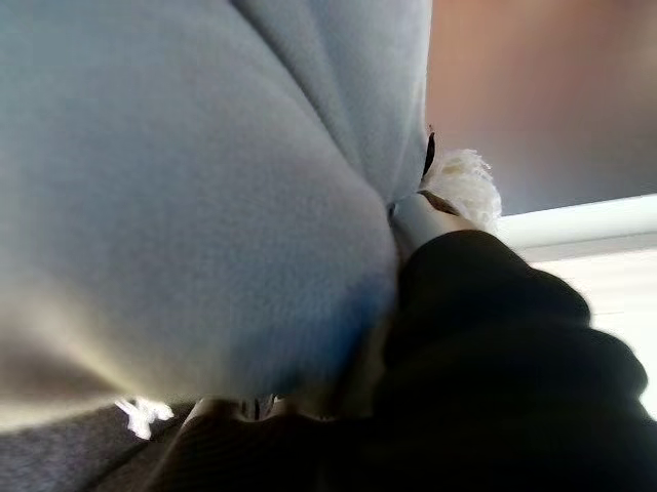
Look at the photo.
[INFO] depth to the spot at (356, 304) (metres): 0.067
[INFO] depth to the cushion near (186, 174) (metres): 0.055
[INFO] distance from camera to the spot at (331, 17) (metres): 0.072
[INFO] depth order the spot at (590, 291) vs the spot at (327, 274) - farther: spot at (590, 291)
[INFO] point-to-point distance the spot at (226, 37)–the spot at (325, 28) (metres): 0.024
